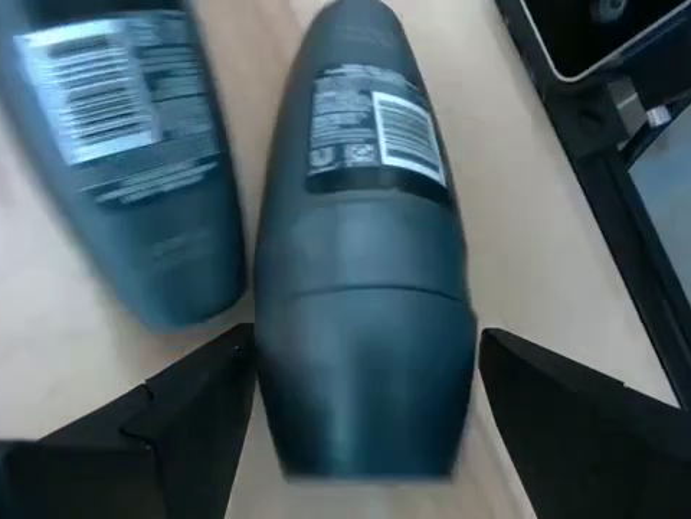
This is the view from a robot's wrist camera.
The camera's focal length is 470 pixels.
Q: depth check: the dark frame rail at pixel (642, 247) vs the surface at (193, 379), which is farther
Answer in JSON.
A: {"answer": "dark frame rail at pixel (642, 247)"}
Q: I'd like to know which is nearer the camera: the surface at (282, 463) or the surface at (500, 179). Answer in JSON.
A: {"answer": "surface at (282, 463)"}
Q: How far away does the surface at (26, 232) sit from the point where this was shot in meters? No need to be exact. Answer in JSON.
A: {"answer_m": 0.10}
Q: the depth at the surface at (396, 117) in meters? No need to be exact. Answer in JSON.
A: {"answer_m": 0.10}
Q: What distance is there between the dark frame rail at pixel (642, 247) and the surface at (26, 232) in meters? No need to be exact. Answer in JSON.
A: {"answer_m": 0.17}
